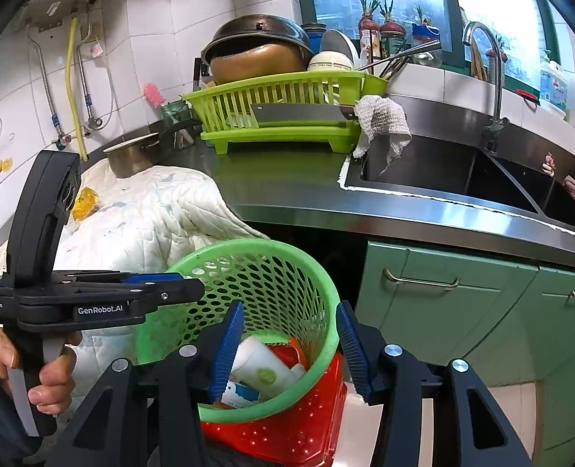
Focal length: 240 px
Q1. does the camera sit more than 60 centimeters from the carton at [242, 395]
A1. no

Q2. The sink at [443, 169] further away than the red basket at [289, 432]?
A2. yes

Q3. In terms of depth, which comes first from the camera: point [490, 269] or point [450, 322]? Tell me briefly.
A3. Point [490, 269], I think.

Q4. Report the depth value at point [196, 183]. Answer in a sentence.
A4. Point [196, 183] sits about 40.0 centimeters away.

